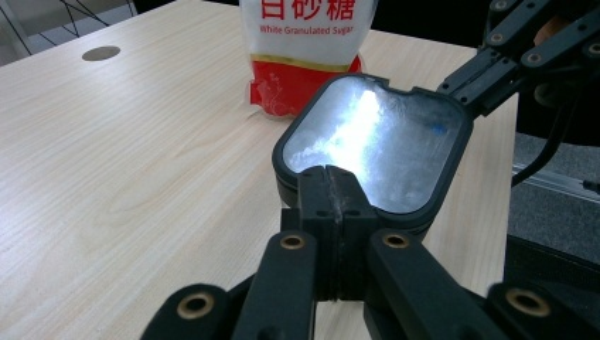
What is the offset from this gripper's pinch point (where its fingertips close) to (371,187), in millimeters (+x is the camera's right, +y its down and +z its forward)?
(17, -1, 2)

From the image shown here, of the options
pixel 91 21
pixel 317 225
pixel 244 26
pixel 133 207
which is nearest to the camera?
pixel 317 225

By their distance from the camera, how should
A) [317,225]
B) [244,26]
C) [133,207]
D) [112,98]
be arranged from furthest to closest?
1. [112,98]
2. [244,26]
3. [133,207]
4. [317,225]

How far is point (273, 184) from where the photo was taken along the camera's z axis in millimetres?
247

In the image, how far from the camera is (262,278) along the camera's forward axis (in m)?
0.060

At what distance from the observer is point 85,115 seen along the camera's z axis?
0.315 meters

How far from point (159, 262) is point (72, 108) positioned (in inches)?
9.22

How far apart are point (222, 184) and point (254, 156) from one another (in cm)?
4.0

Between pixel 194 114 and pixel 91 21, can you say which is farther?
pixel 91 21

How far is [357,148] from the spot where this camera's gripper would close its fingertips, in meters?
0.033

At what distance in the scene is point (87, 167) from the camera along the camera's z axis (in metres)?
0.261

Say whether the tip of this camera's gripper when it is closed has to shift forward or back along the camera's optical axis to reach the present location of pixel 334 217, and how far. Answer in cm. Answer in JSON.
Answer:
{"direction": "back", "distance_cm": 3.2}

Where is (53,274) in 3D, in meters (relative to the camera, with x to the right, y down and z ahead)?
(-0.157, 0.066, 0.193)

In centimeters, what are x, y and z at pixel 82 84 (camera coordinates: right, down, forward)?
(-25.7, -10.2, 36.1)

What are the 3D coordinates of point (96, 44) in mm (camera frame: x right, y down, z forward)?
(-294, -182, 440)

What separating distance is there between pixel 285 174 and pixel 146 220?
145 millimetres

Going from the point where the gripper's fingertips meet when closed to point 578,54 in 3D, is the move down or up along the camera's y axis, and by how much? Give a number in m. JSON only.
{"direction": "up", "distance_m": 0.071}

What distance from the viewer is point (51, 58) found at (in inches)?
16.09

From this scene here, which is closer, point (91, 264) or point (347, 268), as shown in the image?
point (347, 268)

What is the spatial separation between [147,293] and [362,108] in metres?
0.166

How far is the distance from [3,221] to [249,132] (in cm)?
19.7

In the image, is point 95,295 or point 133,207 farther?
point 133,207

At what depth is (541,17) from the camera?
0.613 feet

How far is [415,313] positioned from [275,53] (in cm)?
23.8

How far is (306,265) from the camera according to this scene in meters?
0.064

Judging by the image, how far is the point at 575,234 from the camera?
957 mm

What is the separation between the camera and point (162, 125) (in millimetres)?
302
